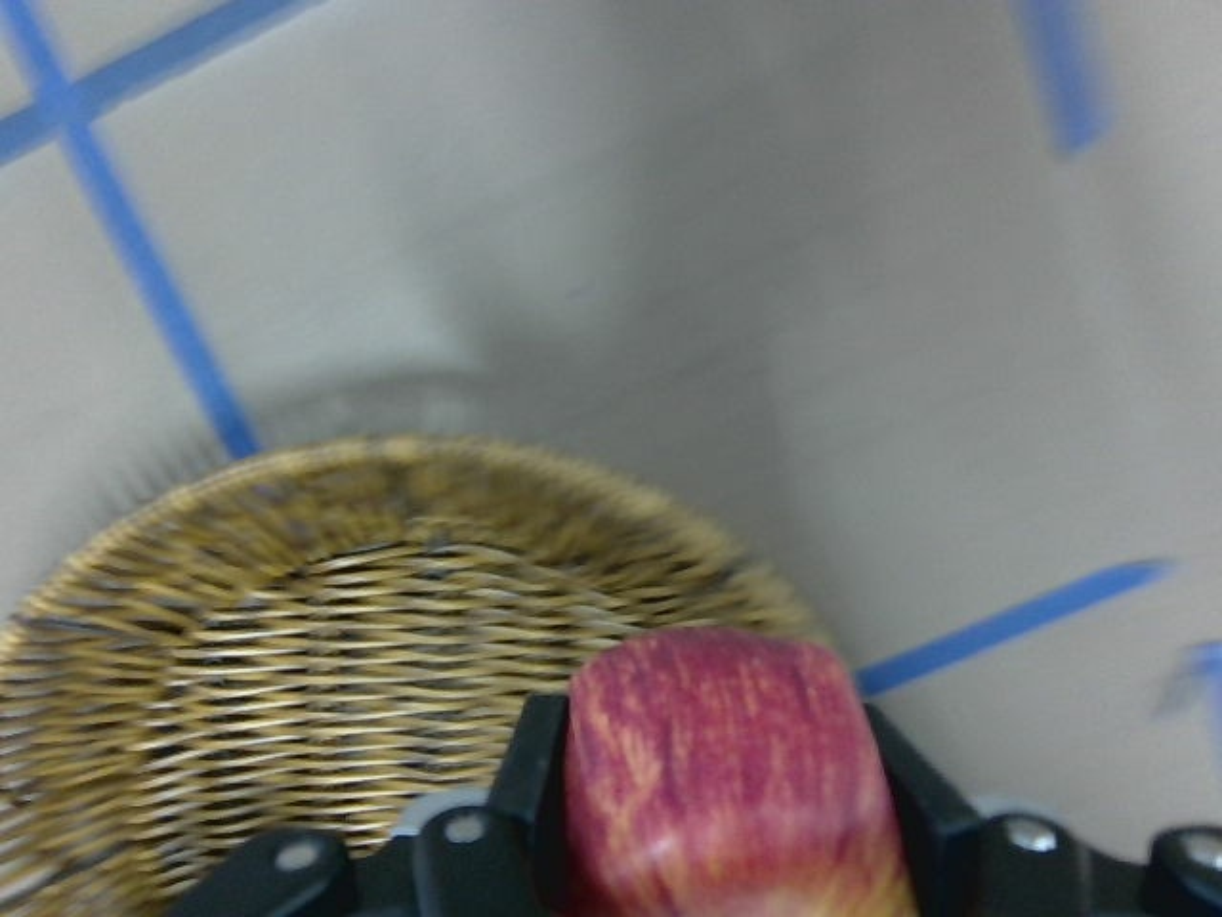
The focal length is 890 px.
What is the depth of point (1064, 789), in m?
0.289
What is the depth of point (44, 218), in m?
0.244
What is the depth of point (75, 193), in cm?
24.3
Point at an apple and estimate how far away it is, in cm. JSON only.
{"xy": [728, 791], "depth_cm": 11.9}
